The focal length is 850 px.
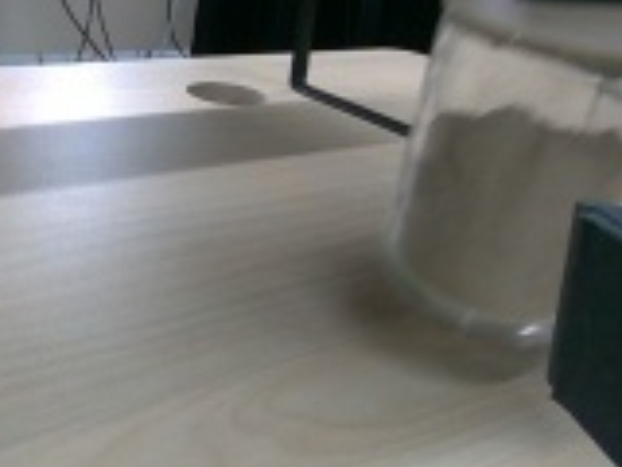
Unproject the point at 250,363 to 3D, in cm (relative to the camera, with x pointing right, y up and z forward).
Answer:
(-1.6, -3.2, 21.2)

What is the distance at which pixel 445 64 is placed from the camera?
0.19m

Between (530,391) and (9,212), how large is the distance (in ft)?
0.53

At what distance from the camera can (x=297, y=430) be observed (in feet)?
0.63

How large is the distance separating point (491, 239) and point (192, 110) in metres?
0.24

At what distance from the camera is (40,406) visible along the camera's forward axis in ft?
0.59

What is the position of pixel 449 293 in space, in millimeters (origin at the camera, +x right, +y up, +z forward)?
(29, -13, 197)

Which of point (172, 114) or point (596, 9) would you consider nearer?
point (596, 9)

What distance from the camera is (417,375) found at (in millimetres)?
223

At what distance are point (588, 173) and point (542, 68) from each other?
2.3cm

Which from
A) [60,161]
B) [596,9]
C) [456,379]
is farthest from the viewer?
[60,161]

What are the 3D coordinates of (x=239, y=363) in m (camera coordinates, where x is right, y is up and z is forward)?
(-0.018, -0.032, 0.211)

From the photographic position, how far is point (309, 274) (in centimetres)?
26.4

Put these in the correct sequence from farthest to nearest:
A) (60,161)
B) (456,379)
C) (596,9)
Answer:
(60,161) > (456,379) > (596,9)

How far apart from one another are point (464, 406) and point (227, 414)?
0.06 meters

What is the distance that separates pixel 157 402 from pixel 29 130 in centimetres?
19.1

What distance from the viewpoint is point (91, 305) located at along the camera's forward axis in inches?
8.74

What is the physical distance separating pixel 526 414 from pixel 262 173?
0.513 feet

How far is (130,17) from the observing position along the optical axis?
1596mm

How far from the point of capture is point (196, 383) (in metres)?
0.20

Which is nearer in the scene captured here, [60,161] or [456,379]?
[456,379]

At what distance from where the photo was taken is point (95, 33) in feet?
5.08

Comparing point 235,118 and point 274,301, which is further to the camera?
point 235,118
